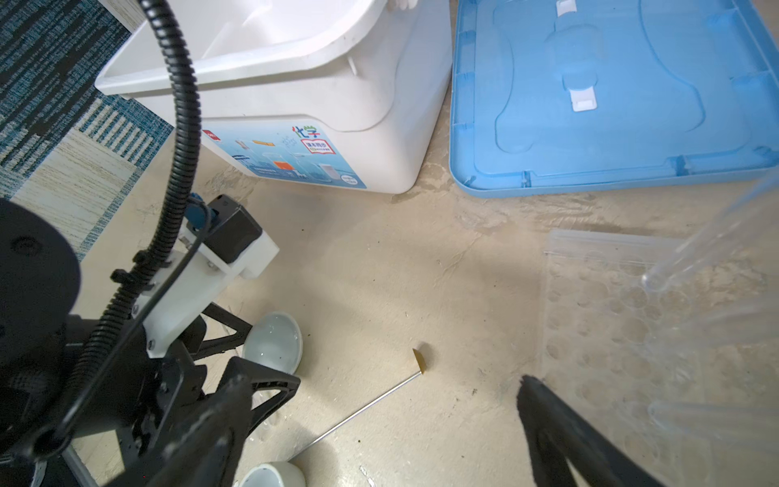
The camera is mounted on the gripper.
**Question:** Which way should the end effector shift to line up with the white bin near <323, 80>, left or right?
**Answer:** I'd say left.

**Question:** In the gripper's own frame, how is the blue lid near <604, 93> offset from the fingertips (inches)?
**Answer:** The hand-frame displacement from the fingertips to the blue lid near <604, 93> is 8.2 inches to the right, 3.4 inches up and 8.8 inches forward.

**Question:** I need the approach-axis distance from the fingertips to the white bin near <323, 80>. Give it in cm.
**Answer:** Roughly 13.2 centimeters ahead of the tips.

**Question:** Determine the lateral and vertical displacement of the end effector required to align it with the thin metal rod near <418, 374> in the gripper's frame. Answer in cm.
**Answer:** To line the gripper up with the thin metal rod near <418, 374> in its own frame, it should move 2.9 centimeters to the right and 10.3 centimeters down.

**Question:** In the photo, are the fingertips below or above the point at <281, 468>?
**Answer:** The fingertips appear above the point at <281, 468> in the photo.

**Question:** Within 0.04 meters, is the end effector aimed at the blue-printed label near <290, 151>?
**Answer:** no

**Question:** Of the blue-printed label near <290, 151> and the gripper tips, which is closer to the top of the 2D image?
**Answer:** The blue-printed label near <290, 151> is closer to the top edge than the gripper tips.

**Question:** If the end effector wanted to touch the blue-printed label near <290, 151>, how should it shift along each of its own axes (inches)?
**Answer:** It's 3.6 inches to the left, 1.5 inches up and 8.6 inches forward.

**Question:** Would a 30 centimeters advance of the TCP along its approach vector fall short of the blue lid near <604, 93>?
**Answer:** no

